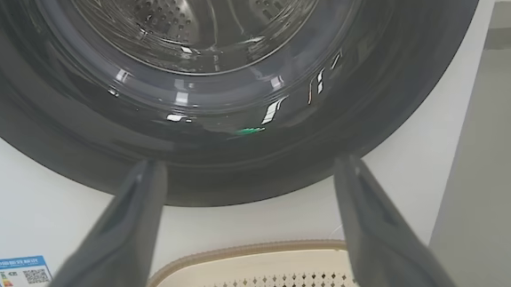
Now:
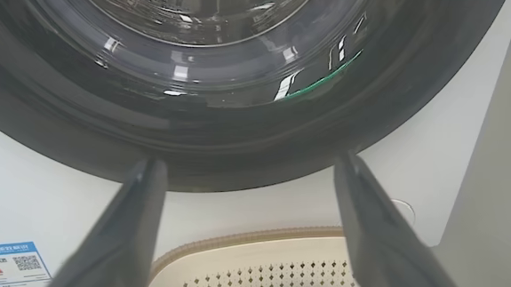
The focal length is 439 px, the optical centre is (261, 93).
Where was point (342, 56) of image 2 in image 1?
[320, 88]
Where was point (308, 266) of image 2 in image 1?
[300, 277]
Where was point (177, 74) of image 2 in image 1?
[178, 99]
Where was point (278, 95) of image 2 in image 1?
[265, 120]
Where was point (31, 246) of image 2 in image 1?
[41, 260]
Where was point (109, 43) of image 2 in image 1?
[120, 74]
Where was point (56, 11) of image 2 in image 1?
[71, 44]
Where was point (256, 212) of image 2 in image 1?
[250, 227]
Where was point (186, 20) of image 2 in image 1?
[186, 51]
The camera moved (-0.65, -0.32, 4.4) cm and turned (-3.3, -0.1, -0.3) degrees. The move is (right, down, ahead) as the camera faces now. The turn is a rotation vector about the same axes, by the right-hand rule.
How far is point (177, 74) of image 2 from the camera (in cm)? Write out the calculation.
Same point in image 1: (178, 99)
Lens distortion: small
Corrected for the turn = (178, 99) rotated by (3.3, 0.1, 0.3) degrees = (179, 73)
Shift in x = 179 - 177 = 2 px, too small to triangulate
Depth by eye ≈ 39.7 cm
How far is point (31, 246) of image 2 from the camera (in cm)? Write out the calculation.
Same point in image 1: (41, 260)
Lens distortion: small
Corrected for the turn = (41, 260) rotated by (3.3, 0.1, 0.3) degrees = (46, 230)
Shift in y = 230 - 246 = -16 px
Pixels from centre = 230 - 93 = 137 px
Depth = (focal length × move down - pixels from centre × move ahead) / shift = (439 × (-0.32) - 137 × 4.4) / (-16) = (-140.48 - 602.8) / (-16) = -743.28 / (-16) = 46.5 cm
